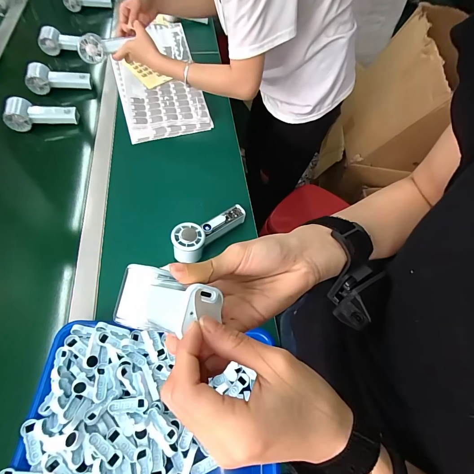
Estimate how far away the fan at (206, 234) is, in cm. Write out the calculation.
Edges: (171, 242), (245, 216)
Physical span ≈ 14.3 cm
Span in the image = √((245 - 171)² + (242 - 216)²) = 78 px
Focal length ≈ 300 px
Distance from the camera = focal length × physical span / span in the image = 300 × 14.3 / 78 = 55.0 cm
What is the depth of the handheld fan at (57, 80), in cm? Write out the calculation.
Edges: (25, 75), (91, 89)
Physical span ≈ 17.7 cm
Span in the image = √((91 - 25)² + (89 - 75)²) = 67 px
Distance from the camera = focal length × physical span / span in the image = 300 × 17.7 / 67 = 79.3 cm
